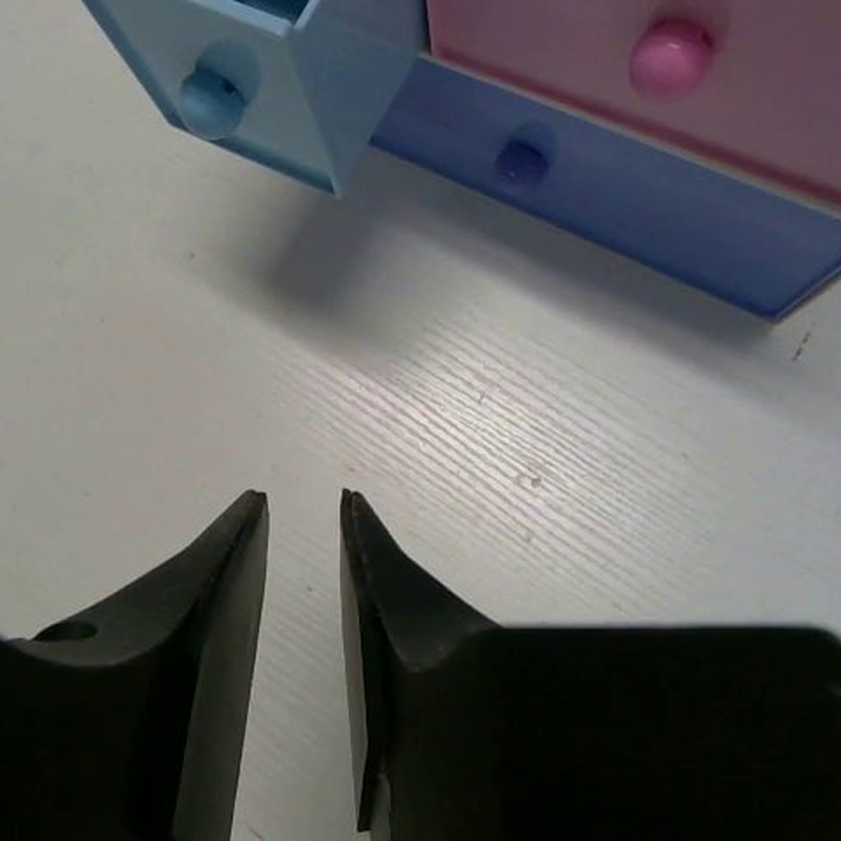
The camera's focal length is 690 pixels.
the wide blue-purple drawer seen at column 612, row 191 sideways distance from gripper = Right: 10.9 centimeters
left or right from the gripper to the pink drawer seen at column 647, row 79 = Right
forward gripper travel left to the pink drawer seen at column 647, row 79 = 9.8 centimeters
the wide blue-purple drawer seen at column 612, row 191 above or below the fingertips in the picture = Above
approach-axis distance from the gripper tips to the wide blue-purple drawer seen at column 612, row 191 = 14.6 centimeters
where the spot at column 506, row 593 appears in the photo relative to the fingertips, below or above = Below
